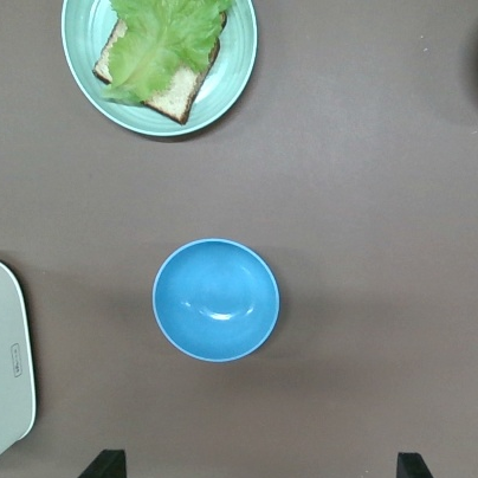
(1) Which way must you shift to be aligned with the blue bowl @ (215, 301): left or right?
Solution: left
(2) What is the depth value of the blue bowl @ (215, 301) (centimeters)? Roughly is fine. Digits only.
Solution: 54
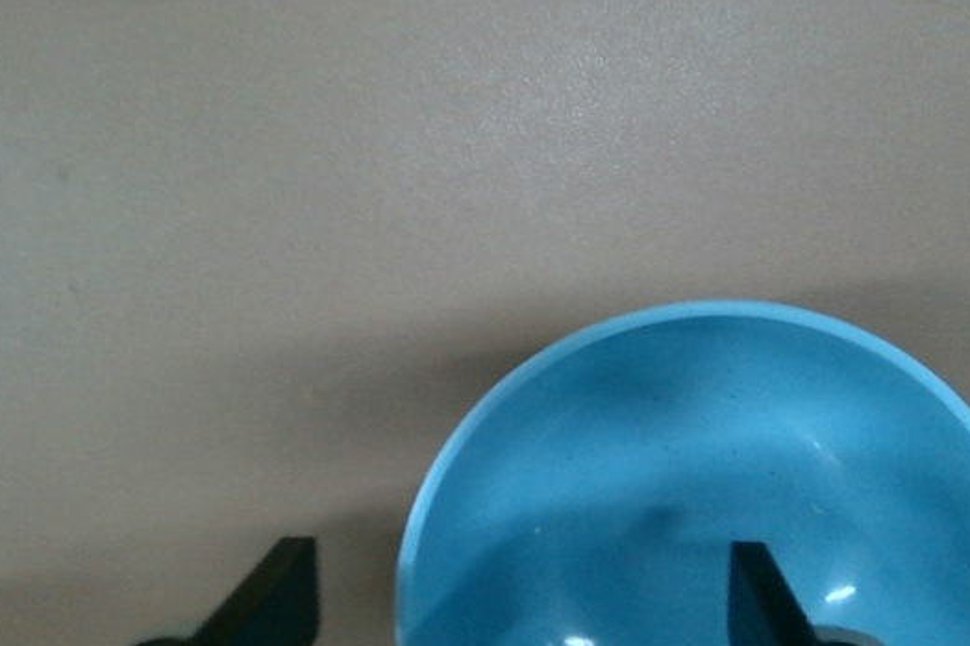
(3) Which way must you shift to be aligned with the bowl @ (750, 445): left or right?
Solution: right
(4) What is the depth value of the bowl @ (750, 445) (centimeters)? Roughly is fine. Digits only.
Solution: 19
